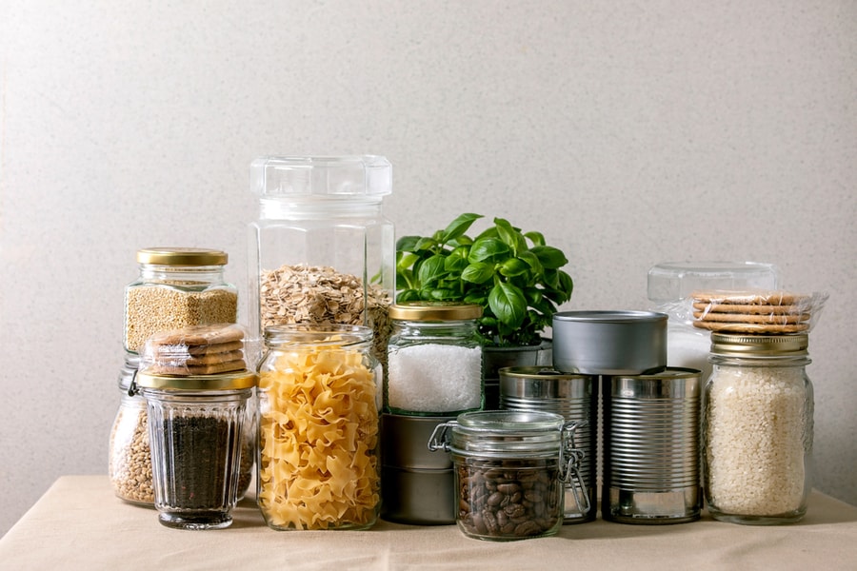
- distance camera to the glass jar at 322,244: 1213 millimeters.
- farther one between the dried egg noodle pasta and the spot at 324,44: The spot at 324,44.
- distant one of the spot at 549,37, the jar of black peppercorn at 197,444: The spot at 549,37.
